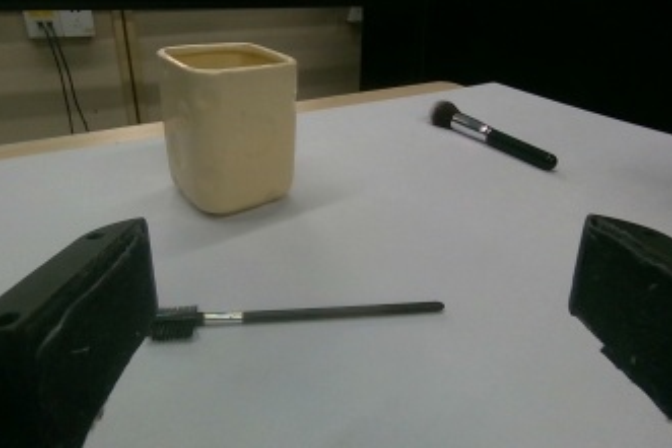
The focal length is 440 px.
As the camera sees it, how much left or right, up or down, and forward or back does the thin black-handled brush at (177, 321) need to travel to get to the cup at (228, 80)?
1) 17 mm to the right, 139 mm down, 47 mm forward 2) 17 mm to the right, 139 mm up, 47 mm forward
2
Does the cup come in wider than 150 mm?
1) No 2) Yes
1
